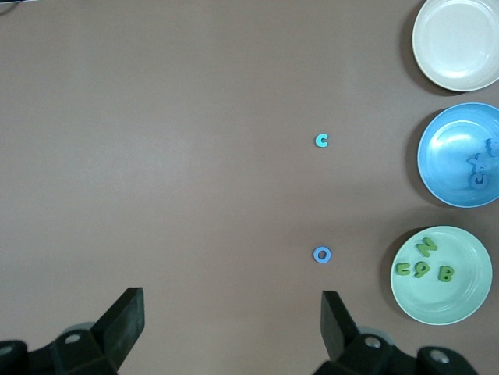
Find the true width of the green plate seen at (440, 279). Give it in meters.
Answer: 0.198 m or so.
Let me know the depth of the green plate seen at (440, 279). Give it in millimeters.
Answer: The depth is 596 mm.
